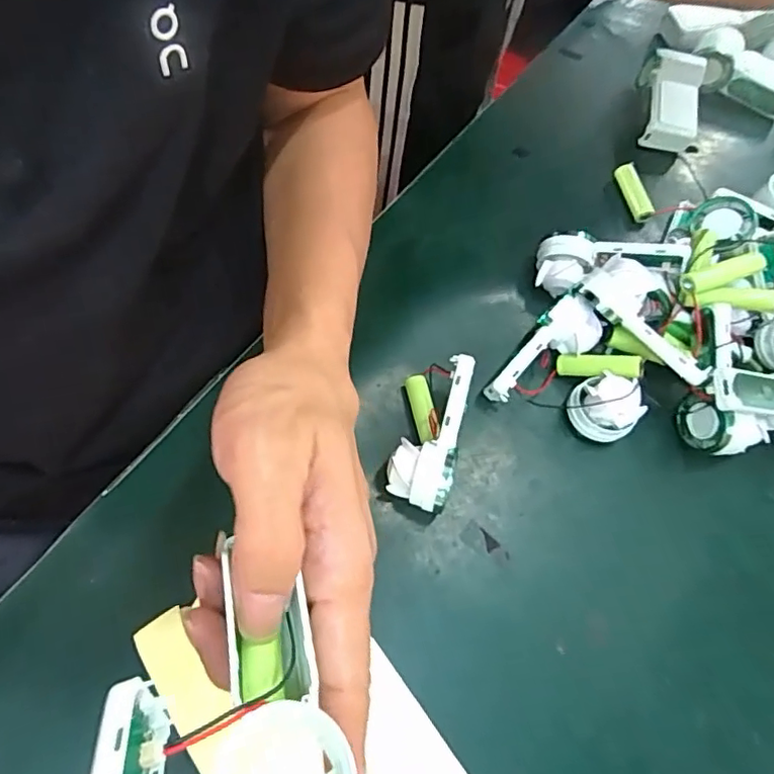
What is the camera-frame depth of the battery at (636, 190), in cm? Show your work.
Edge pixels: (620, 165), (646, 222)
Real span across the line of sight ≈ 5.1 cm
Apparent span = √((646 - 620)² + (222 - 165)²) = 63 px
Focal length ≈ 570 px
Distance = focal length × real span / apparent span = 570 × 5.1 / 63 = 46.1 cm
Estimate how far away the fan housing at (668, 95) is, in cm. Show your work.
Edge pixels: (679, 51), (664, 152)
Real span across the line of sight ≈ 9.0 cm
Apparent span = √((679 - 664)² + (152 - 51)²) = 102 px
Distance = focal length × real span / apparent span = 570 × 9.0 / 102 = 50.3 cm
